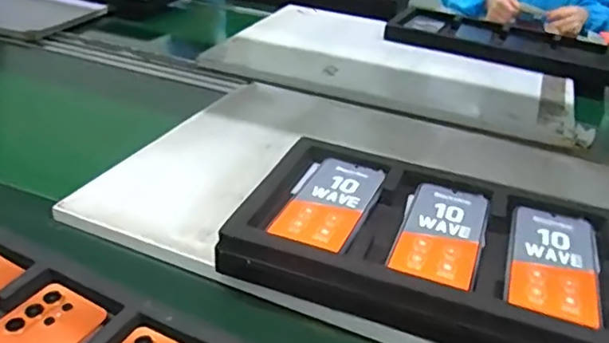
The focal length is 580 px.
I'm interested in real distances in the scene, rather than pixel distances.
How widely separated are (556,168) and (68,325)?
647 mm

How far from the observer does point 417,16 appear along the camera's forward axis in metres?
1.367

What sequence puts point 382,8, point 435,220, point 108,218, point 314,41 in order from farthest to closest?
point 382,8
point 314,41
point 108,218
point 435,220

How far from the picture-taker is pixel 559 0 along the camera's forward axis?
1.594 meters

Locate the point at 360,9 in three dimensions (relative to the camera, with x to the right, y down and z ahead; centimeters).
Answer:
(15.2, -43.8, 155.8)

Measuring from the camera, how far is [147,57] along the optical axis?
46.56 inches

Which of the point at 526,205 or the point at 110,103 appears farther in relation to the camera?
the point at 110,103

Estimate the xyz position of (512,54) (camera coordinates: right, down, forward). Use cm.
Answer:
(45.2, -25.4, 125.5)

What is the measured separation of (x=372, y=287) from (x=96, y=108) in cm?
95.2

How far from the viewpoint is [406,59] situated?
3.877 feet

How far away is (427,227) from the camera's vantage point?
1.909 feet

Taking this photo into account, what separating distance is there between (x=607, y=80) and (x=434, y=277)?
2.774ft

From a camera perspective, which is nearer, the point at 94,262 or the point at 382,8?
the point at 94,262

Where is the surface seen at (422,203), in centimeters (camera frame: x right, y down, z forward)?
(12.6, 3.5, 61.7)

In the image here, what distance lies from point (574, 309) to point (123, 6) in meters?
1.197

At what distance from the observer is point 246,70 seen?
1.085 meters

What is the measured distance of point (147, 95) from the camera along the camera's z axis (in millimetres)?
1224

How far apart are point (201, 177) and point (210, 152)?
4.6 centimetres

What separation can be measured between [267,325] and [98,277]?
0.175 meters

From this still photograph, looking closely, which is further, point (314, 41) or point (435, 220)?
point (314, 41)

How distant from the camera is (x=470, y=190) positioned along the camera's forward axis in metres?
0.640

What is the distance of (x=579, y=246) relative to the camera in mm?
569

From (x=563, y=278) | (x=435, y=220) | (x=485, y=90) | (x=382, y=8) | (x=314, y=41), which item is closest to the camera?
(x=563, y=278)
